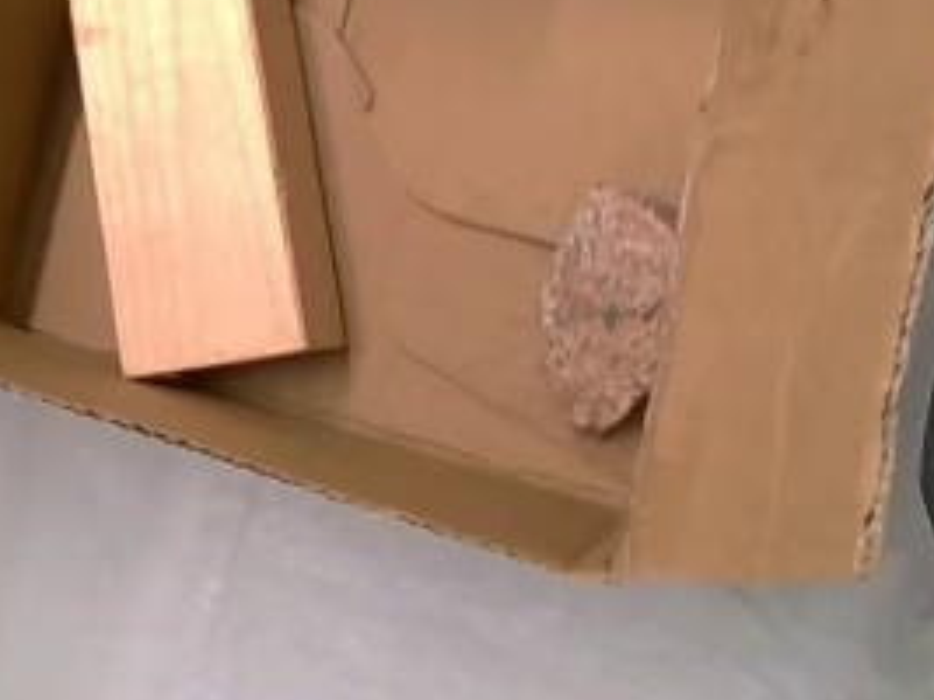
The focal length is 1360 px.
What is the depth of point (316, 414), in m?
0.403
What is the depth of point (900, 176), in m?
0.215
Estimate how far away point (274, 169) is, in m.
0.383
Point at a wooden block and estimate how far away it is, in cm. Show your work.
Location: (190, 54)
Edges: (95, 173), (313, 140)
Apparent size = sqrt((313 - 95)^2 + (173 - 140)^2) = 220 px
Actual size ≈ 6.5 cm
Distance from the camera = focal length * actual size / apparent size = 1360 * 6.5 / 220 = 40.2 cm
